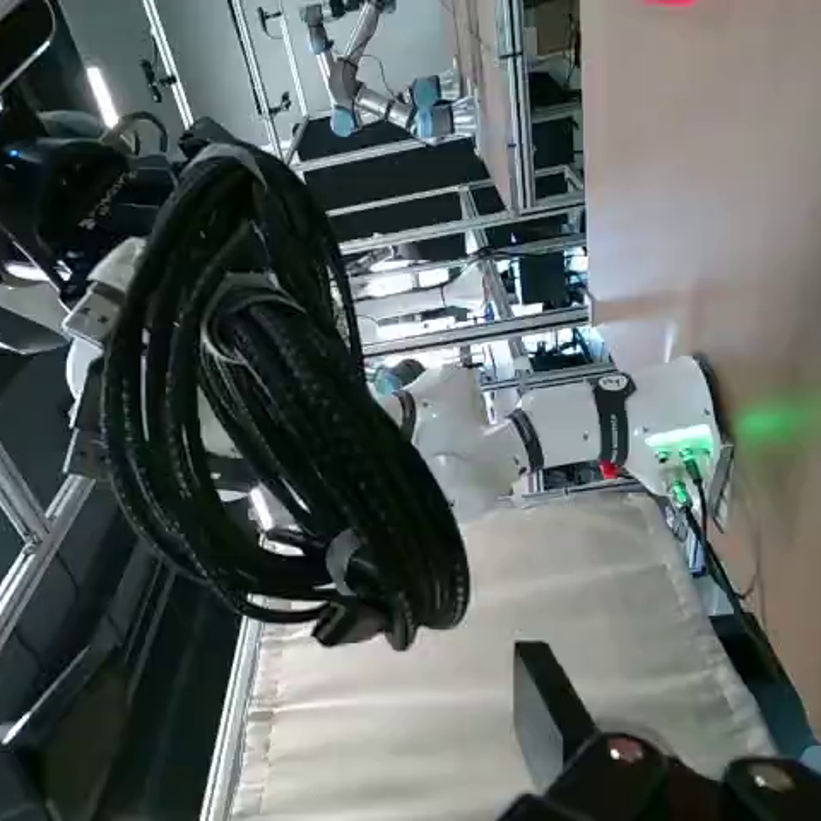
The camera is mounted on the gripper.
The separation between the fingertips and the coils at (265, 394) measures 6.7 cm.
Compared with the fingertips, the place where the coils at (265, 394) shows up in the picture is higher.
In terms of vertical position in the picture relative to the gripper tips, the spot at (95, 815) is further down.
